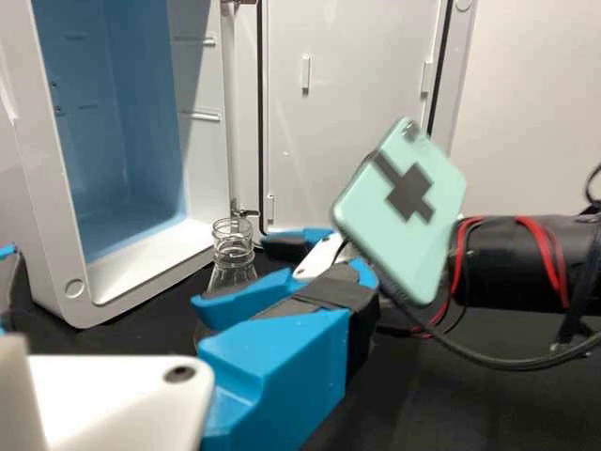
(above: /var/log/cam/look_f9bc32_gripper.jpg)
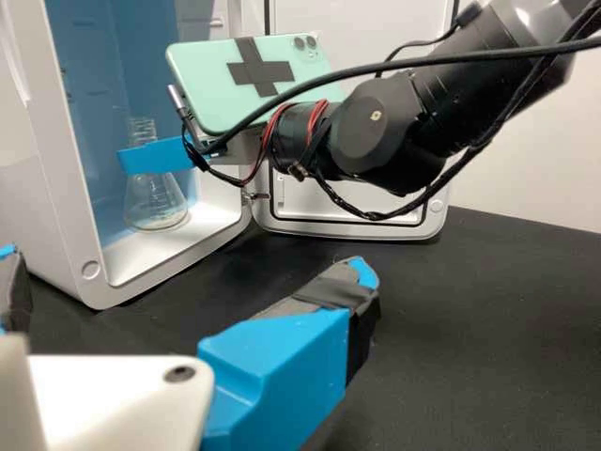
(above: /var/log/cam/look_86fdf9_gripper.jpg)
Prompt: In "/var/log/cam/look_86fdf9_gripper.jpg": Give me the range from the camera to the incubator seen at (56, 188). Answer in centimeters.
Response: ~36.7 cm

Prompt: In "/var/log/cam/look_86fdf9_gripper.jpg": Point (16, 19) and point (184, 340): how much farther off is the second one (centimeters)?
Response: ~8.9 cm

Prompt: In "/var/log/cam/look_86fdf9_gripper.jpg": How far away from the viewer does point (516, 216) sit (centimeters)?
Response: ~66.2 cm

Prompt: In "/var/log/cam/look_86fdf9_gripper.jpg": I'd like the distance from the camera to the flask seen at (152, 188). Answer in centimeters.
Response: ~55.2 cm

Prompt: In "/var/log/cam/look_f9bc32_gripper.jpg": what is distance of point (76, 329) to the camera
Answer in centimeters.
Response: ~43.3 cm

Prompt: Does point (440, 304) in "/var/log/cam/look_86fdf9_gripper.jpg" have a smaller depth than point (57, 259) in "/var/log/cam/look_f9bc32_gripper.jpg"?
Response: nope

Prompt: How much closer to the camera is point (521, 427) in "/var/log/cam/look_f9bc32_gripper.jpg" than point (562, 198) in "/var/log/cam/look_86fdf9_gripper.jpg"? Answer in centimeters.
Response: 28.8 cm

